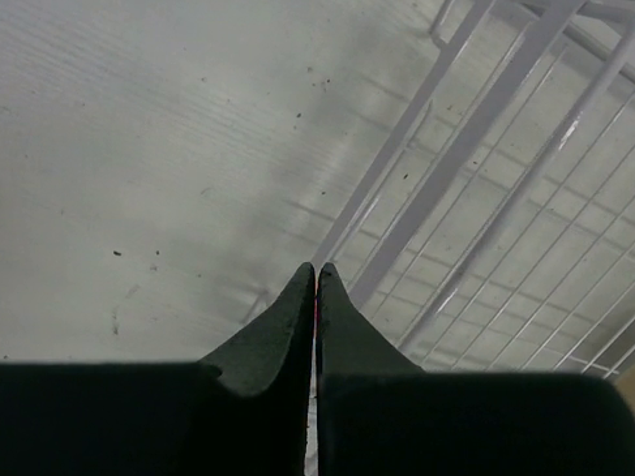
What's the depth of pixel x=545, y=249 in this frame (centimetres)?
36.6 cm
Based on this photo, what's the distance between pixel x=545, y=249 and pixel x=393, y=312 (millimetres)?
121 mm
